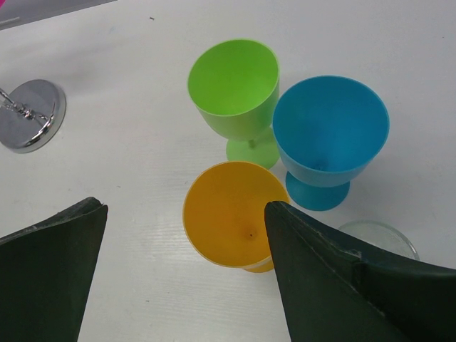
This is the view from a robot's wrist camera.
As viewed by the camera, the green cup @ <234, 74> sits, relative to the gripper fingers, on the right.
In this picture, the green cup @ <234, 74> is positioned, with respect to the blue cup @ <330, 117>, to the left.
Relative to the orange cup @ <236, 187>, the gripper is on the left.
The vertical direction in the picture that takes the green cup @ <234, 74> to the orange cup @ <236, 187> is down.
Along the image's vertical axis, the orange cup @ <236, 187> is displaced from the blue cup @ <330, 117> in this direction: down.
